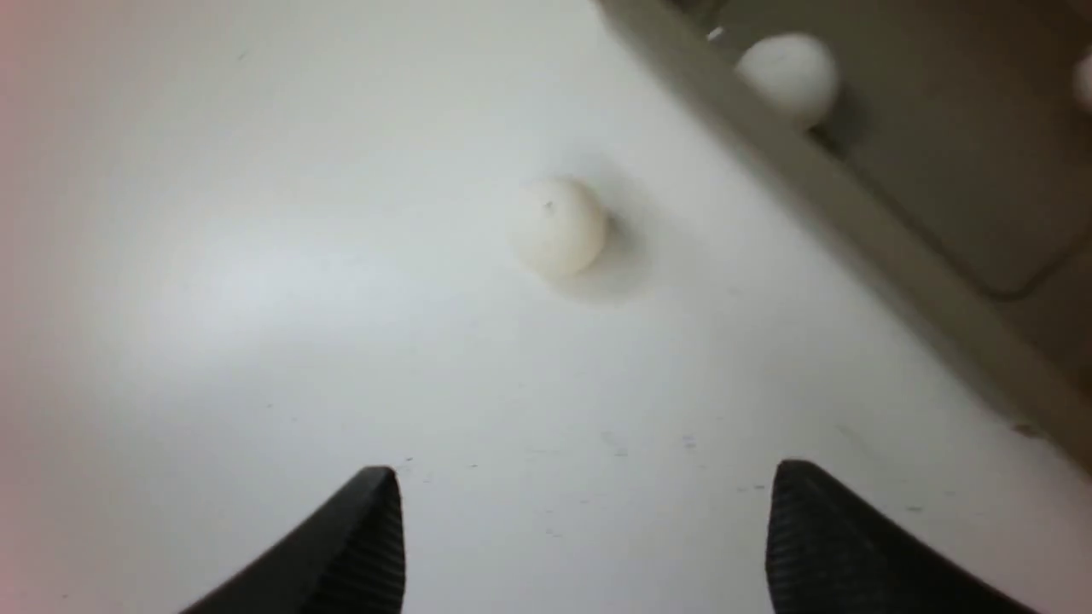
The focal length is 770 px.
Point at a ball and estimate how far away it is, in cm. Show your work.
Location: (787, 66)
Edge pixels: (759, 41), (833, 105)
Apparent span = √((833 - 759)² + (105 - 41)²) = 98 px
True span ≈ 3.8 cm
Depth = focal length × true span / apparent span = 770 × 3.8 / 98 = 29.9 cm
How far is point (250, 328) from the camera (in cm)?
31.8
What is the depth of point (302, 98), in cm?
34.6
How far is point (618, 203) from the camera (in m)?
0.327
